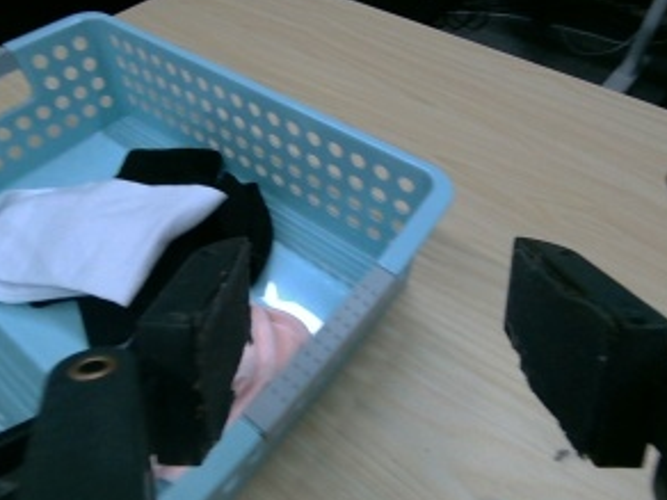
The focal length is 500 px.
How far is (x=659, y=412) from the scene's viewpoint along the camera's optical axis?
0.068 m

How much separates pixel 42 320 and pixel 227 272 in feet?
0.810

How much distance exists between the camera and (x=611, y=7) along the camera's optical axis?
1760 millimetres

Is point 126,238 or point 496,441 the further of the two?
point 126,238

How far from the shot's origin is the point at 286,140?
0.945ft

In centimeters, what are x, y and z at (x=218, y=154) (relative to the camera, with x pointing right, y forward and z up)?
(-7.9, 34.0, 6.6)

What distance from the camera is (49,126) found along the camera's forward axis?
350 millimetres

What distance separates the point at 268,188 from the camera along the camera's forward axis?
0.332 m

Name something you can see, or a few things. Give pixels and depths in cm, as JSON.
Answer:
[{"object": "white sock", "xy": [78, 236], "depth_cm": 27.2}]

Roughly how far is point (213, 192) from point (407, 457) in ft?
0.581

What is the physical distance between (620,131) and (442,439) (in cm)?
29.3

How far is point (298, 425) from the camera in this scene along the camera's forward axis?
24.4 cm

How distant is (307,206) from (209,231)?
6.3cm

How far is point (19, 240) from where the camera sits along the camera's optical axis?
288 millimetres

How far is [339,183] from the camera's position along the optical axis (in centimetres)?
28.2

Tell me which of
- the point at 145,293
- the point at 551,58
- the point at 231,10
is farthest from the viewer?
the point at 551,58

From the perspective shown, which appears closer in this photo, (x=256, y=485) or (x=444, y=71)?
(x=256, y=485)

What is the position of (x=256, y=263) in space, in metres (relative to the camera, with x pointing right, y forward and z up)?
(-0.045, 0.291, -0.008)
